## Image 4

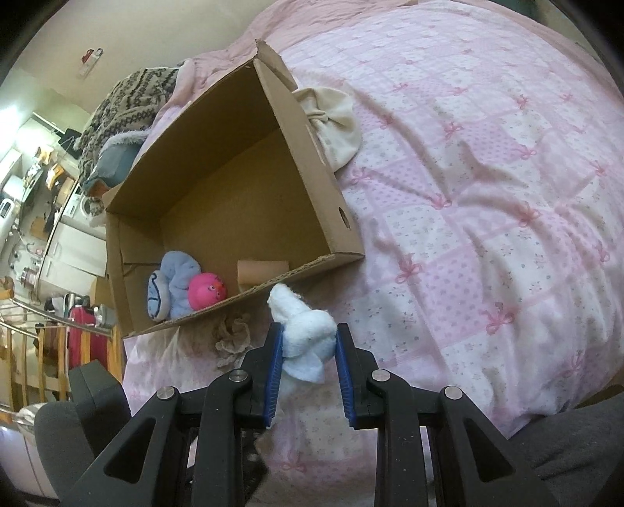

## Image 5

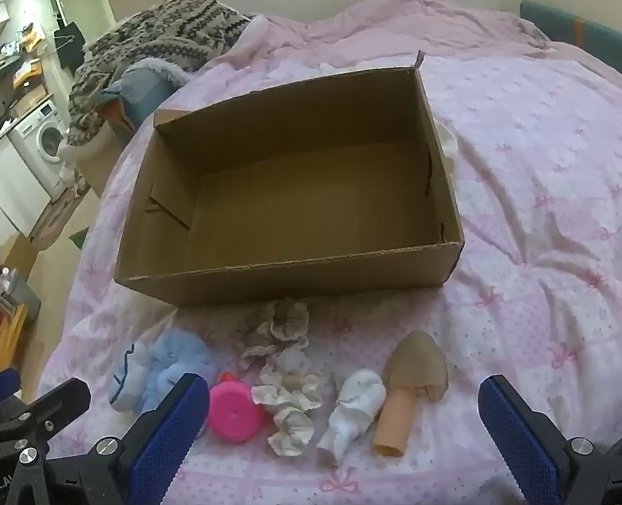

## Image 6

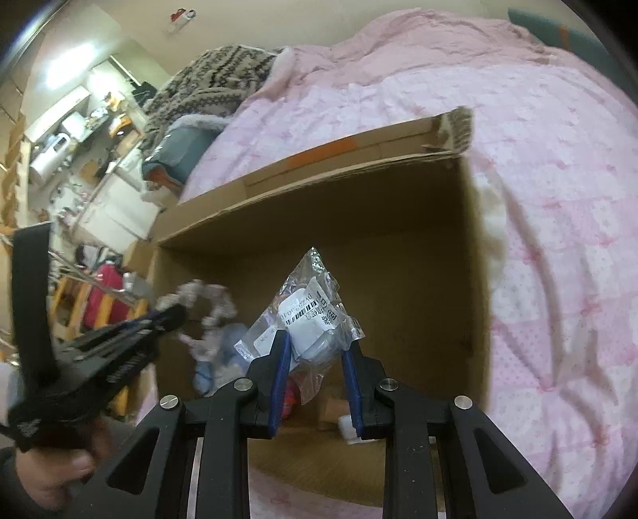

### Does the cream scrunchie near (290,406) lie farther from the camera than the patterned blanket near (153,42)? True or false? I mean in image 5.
false

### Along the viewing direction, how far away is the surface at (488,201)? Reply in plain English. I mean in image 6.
Depth: 184 mm.

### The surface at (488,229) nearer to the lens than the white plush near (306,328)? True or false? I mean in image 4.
false

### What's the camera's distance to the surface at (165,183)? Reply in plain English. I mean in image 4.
Somewhere near 252 mm.

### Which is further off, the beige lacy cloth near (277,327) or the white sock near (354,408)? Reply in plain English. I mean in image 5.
The beige lacy cloth, I'd say.

